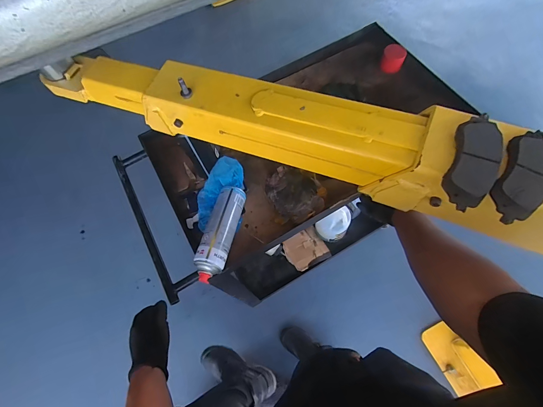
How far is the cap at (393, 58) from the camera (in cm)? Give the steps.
Opposite edges: (399, 44), (386, 73)
Actual span ≈ 9.4 cm
Span in the image = √((399 - 386)² + (73 - 44)²) = 32 px
Focal length ≈ 280 px
Depth = focal length × actual span / span in the image = 280 × 9.4 / 32 = 82.2 cm
